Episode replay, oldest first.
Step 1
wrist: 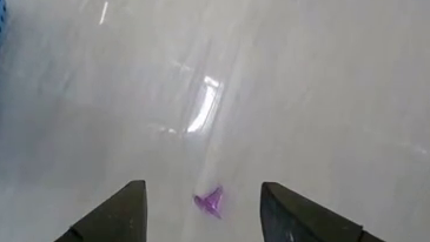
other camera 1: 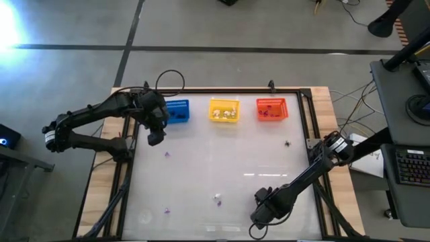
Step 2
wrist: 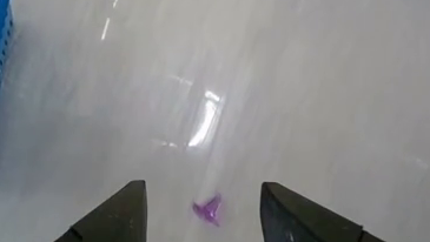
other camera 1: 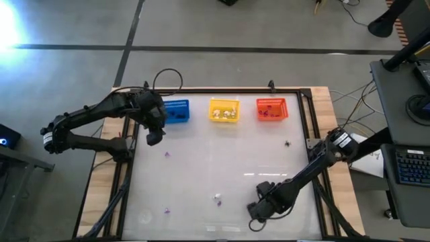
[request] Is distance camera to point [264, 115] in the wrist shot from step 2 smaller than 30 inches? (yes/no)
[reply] yes
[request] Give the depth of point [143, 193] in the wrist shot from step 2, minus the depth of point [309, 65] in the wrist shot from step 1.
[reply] -8.2 inches
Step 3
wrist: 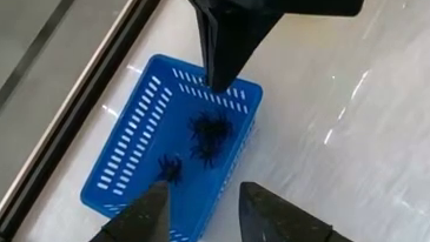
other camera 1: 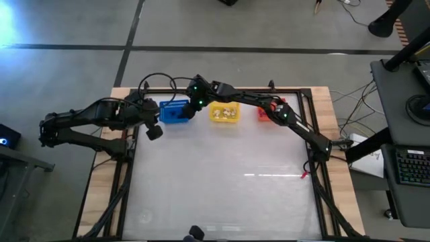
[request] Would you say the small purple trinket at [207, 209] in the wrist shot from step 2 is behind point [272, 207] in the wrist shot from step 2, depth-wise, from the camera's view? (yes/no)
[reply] yes
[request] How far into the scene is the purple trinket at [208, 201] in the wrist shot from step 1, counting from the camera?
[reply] 11.0 inches
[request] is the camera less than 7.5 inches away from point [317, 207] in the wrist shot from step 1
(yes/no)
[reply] yes
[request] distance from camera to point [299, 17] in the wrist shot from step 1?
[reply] 11.9 inches
